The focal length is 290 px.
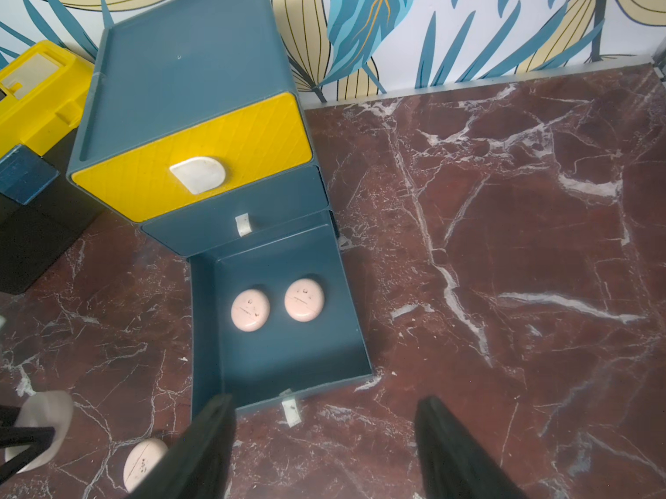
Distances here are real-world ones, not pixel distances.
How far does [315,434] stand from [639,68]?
64.1 cm

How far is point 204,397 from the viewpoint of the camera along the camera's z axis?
31.9 centimetres

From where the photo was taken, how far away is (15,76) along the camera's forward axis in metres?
0.416

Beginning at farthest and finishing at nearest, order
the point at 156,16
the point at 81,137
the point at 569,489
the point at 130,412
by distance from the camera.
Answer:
1. the point at 130,412
2. the point at 156,16
3. the point at 569,489
4. the point at 81,137

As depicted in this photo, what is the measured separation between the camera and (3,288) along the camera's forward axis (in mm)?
445

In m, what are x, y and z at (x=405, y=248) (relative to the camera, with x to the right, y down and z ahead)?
(0.094, -0.001, 0.387)

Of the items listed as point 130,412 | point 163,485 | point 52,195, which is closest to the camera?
point 163,485

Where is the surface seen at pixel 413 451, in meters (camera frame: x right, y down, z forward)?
(0.079, 0.187, 0.299)

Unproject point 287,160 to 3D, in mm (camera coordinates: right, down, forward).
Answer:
(-42, -75, 262)

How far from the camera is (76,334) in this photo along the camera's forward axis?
0.424 m

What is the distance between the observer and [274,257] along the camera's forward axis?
1.343 feet

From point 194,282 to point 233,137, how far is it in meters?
0.194

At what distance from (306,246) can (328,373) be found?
156 millimetres

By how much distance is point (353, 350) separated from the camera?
1.134ft

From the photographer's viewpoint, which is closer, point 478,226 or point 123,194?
point 123,194

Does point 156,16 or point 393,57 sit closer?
point 156,16

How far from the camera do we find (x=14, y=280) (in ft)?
1.480

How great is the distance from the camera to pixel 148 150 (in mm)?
220

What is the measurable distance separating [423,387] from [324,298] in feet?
0.471

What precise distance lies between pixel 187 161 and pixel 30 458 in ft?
0.843

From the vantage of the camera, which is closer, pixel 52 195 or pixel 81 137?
pixel 81 137

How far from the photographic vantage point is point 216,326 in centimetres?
38.0

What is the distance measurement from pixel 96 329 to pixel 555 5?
78.8 centimetres
